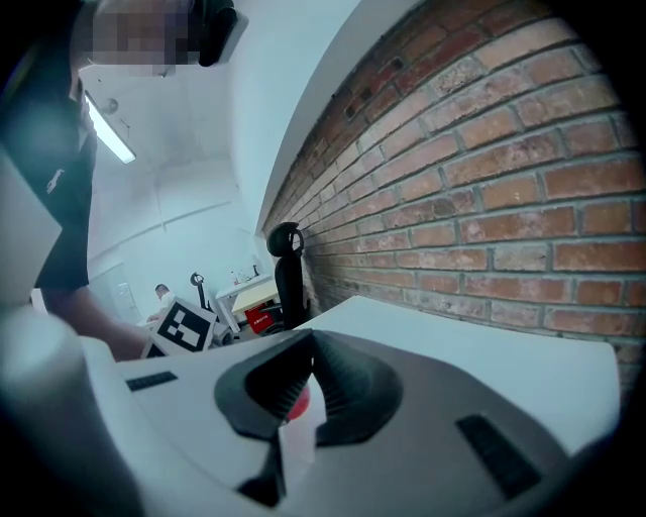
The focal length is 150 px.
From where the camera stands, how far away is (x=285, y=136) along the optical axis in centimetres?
45.6

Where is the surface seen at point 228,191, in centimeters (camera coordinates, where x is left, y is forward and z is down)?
(155.8, 220.9, -109.9)

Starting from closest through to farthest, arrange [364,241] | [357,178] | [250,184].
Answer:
[357,178] → [364,241] → [250,184]

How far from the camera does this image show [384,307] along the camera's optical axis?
486 millimetres

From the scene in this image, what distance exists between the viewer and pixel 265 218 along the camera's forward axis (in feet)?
5.24

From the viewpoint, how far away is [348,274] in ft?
2.18

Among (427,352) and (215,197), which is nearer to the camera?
(427,352)

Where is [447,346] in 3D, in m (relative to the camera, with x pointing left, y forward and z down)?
(-0.268, 0.240, 0.191)

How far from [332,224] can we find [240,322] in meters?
2.24

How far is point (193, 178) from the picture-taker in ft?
6.34

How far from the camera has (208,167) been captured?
2.06m

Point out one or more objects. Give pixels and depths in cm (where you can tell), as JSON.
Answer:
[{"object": "black chair", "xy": [285, 266], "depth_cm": 65.1}, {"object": "apple", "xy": [299, 406]}]

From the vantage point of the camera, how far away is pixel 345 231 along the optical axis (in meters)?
0.59

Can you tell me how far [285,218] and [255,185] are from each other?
0.36 m

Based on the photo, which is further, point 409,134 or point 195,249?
point 195,249

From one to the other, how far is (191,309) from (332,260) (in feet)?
2.08

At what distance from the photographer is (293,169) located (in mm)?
771

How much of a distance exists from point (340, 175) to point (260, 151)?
549 millimetres
